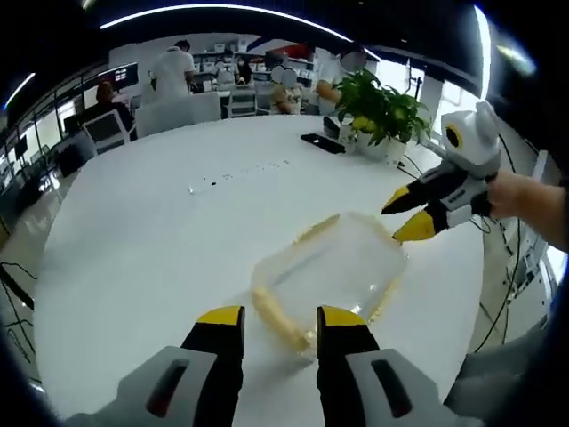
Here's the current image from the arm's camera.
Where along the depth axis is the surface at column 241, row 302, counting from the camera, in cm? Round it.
20 centimeters or so.
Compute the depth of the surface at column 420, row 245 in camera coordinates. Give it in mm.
310 millimeters, roughly.
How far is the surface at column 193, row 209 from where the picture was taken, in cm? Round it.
It's 31 centimeters away.
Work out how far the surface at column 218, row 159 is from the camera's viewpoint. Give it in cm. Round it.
Close to 47 centimeters.
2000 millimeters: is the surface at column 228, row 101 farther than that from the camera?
Yes.
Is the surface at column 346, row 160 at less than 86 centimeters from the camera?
Yes.
